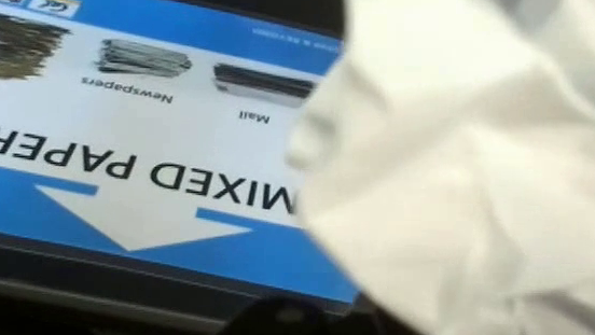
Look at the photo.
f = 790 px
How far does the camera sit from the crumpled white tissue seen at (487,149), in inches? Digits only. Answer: 4.8
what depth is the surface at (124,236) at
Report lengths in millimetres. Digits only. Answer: 344
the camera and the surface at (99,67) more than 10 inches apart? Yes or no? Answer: Yes.
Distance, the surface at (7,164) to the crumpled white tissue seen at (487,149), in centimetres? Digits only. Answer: 29.0
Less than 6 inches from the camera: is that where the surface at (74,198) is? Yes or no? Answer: No.
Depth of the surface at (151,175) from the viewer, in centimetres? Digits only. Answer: 37.6
